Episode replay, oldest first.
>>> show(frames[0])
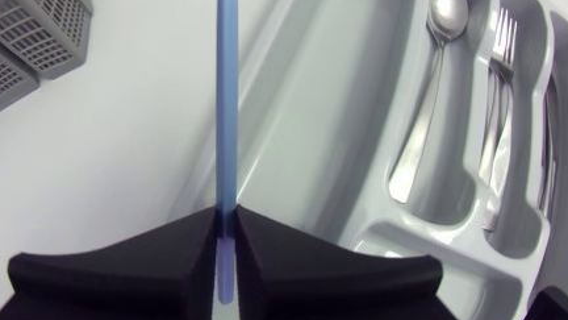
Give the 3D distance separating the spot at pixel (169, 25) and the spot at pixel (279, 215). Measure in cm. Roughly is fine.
~19 centimeters
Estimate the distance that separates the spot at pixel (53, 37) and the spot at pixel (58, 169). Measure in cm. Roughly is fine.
Straight line: 11 centimeters.
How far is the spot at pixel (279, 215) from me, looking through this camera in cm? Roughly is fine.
The spot at pixel (279, 215) sits about 19 centimeters away.
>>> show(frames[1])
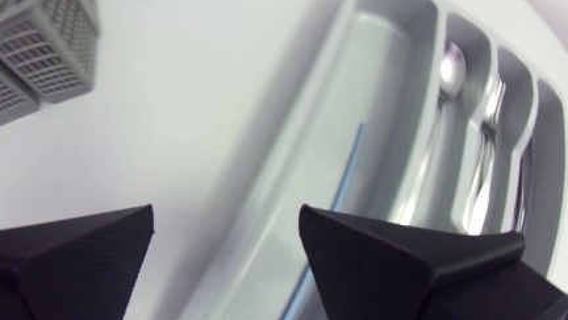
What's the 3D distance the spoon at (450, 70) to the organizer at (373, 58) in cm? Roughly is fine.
It's about 8 centimeters.
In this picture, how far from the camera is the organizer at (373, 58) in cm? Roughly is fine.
Maybe 26 centimeters.
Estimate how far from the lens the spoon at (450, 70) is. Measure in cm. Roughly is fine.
The spoon at (450, 70) sits about 25 centimeters away.
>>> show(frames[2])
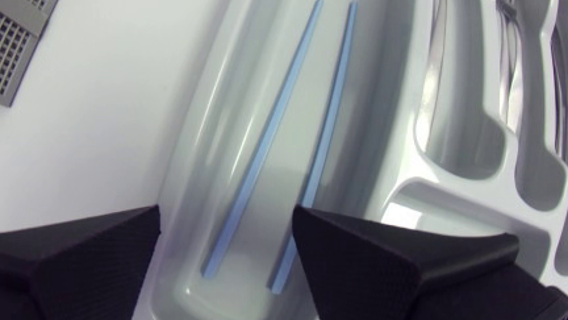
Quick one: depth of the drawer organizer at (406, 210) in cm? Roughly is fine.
Depth: 15 centimeters.
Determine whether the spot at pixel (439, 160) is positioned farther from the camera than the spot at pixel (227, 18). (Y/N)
Y
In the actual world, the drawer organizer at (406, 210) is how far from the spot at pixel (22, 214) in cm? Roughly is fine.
I'd say 25 centimeters.
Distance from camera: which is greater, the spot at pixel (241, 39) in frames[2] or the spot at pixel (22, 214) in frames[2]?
That's the spot at pixel (22, 214) in frames[2].
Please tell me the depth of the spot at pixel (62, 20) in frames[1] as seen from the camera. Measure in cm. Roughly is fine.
16 centimeters, roughly.
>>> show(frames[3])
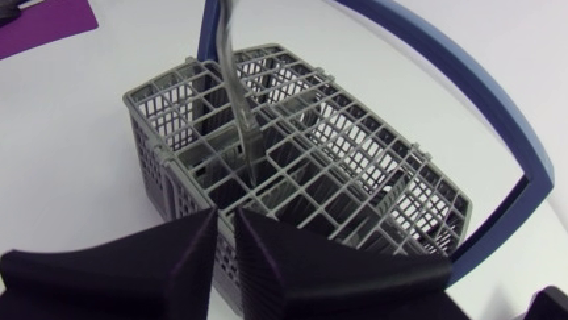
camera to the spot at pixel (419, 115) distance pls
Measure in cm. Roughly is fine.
I'd estimate 47 centimeters.
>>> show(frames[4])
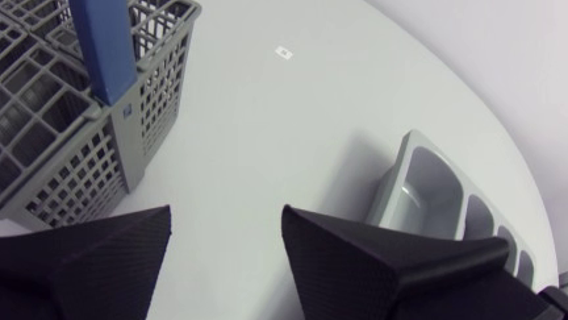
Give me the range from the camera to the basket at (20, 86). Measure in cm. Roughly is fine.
Somewhere near 9 centimeters.
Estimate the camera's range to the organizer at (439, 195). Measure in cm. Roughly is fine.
It's about 28 centimeters away.
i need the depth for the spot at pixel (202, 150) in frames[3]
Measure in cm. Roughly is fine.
16 centimeters.
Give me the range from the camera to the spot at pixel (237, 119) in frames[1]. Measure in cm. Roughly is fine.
About 23 centimeters from the camera.
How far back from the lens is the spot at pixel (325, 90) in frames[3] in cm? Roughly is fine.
Around 22 centimeters.
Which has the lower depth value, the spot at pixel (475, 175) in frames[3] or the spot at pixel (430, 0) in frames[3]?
Going with the spot at pixel (475, 175) in frames[3].
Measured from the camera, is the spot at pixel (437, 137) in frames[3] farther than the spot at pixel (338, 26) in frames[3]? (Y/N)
N
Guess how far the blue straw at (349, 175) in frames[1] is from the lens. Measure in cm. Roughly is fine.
Looks like 23 centimeters.
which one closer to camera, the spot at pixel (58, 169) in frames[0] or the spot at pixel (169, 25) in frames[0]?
The closer one is the spot at pixel (58, 169) in frames[0].
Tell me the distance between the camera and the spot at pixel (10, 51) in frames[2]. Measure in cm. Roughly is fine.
It's about 13 centimeters away.
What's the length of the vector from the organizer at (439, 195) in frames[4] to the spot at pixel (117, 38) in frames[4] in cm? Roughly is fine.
I'd say 30 centimeters.
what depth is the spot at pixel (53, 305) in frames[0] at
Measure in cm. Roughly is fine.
About 4 centimeters.
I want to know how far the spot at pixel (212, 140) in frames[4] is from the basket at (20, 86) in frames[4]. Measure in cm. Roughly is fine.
It comes to 17 centimeters.
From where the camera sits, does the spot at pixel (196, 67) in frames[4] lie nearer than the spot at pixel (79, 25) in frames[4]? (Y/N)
N
